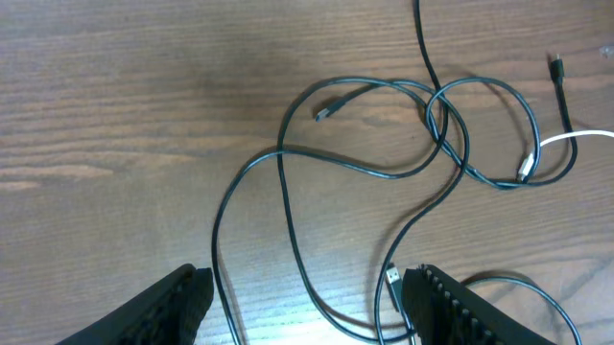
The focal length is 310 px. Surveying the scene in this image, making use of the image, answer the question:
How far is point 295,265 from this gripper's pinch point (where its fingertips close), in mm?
198

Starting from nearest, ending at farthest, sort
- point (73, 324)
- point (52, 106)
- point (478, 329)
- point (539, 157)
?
point (478, 329)
point (73, 324)
point (52, 106)
point (539, 157)

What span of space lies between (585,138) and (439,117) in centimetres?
17.5

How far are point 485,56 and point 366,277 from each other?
27.6 cm

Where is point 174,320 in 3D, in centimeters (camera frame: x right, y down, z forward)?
(-3.4, 3.8, 7.8)

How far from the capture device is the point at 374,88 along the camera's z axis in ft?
1.059

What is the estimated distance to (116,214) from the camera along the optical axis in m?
0.273

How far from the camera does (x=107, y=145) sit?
0.281 meters

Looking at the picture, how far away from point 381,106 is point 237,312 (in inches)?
9.46

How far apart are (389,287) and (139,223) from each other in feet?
0.769

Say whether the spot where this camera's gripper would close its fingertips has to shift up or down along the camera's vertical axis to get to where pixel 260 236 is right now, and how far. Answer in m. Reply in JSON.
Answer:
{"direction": "down", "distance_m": 0.025}

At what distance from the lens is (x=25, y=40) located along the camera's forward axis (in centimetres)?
28.6

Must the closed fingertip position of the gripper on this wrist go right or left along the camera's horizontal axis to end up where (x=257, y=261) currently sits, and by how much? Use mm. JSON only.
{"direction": "left", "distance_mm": 46}

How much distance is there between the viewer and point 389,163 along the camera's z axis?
0.312 m

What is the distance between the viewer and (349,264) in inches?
11.51

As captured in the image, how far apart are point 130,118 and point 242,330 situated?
0.217 m

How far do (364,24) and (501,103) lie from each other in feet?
0.569

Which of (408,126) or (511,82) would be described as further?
(511,82)

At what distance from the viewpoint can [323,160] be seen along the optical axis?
0.304 m

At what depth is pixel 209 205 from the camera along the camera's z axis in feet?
0.934

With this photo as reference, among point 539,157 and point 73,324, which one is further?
point 539,157

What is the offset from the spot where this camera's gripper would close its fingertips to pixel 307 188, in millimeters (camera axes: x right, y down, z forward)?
(-1, -19, 203)

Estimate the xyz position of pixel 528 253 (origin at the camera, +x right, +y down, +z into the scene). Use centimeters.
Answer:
(22.4, 8.3, 31.6)

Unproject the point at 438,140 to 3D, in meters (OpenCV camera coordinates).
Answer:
(0.133, -0.033, 0.320)

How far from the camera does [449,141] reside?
32.5 cm

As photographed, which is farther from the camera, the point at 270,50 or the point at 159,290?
the point at 270,50

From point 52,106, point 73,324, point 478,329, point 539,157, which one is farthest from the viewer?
point 539,157
